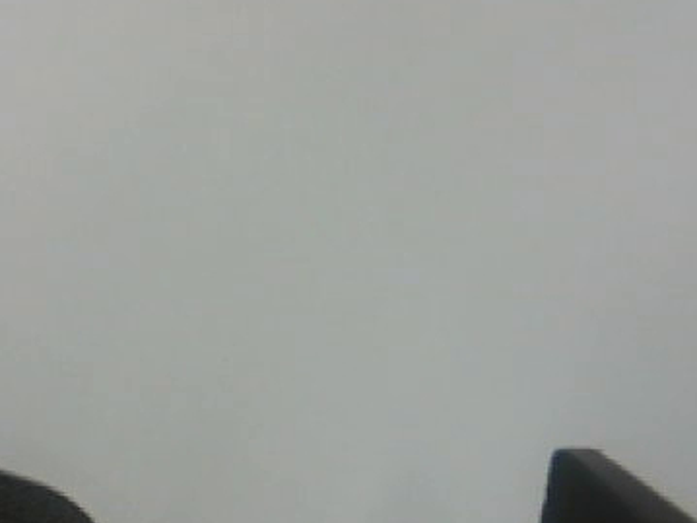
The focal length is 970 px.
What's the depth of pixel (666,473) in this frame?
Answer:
Depth: 12.9 inches.
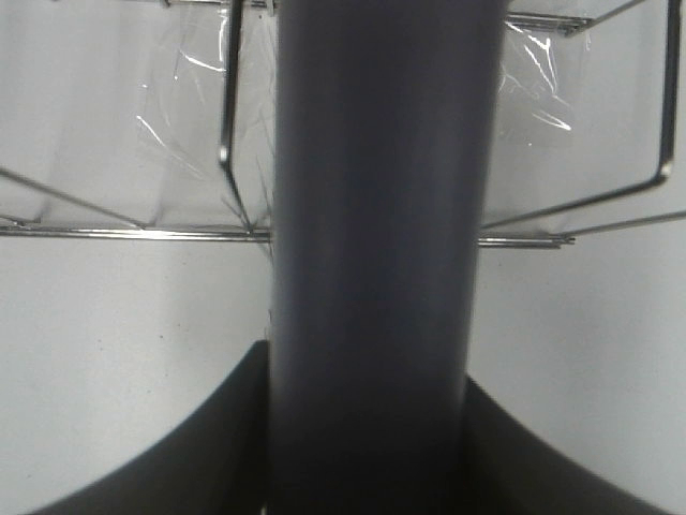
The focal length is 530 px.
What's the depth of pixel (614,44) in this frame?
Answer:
Depth: 7.9 inches.
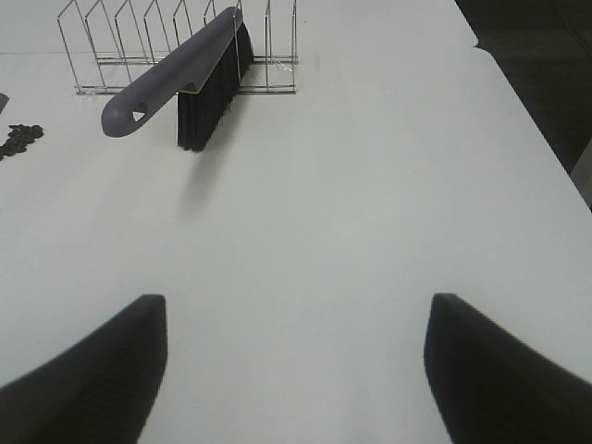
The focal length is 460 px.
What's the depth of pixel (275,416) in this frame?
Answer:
Depth: 13.4 inches.
